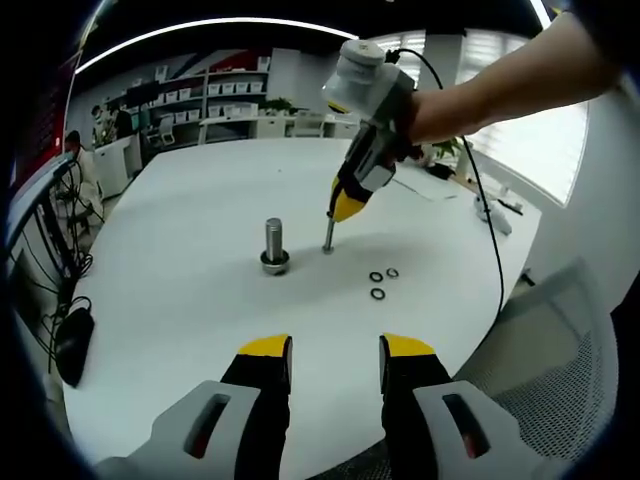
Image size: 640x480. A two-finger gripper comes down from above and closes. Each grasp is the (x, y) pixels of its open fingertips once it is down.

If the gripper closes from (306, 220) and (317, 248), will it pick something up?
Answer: No

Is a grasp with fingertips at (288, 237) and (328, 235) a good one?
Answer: No

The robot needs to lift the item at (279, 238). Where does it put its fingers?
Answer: [[259, 249], [288, 241]]

